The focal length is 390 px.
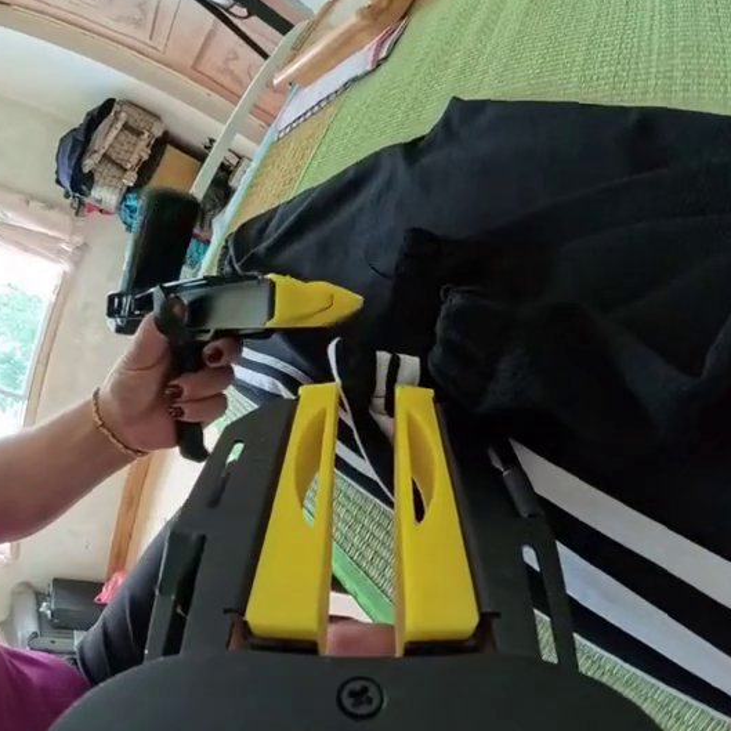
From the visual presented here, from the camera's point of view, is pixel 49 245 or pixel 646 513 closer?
pixel 646 513

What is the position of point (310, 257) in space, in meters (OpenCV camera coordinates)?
(-0.066, -0.129, 0.453)

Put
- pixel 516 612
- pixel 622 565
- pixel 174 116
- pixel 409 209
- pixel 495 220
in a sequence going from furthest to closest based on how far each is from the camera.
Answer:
pixel 174 116 → pixel 409 209 → pixel 495 220 → pixel 622 565 → pixel 516 612

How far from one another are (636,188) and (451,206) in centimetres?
15.7

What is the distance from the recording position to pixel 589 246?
20.3 centimetres

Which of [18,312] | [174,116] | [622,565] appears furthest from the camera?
[18,312]

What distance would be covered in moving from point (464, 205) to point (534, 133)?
3.24 inches

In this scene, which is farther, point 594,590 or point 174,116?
point 174,116

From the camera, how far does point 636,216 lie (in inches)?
7.24

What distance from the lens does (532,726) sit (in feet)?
0.12

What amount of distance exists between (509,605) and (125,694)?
0.06 meters

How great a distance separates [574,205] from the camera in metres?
0.22

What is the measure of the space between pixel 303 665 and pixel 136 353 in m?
0.22

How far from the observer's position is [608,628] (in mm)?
133

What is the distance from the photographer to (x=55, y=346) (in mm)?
2632

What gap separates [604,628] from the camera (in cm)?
13.4

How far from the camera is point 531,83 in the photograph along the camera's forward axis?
307 mm

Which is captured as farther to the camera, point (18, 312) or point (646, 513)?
point (18, 312)

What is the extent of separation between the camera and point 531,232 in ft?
0.77

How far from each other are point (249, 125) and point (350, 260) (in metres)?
2.09

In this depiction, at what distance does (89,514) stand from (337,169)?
394.7 cm

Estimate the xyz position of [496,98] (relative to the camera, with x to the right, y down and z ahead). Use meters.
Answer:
(0.133, -0.275, 0.334)

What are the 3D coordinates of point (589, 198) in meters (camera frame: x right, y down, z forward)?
(0.140, -0.107, 0.209)
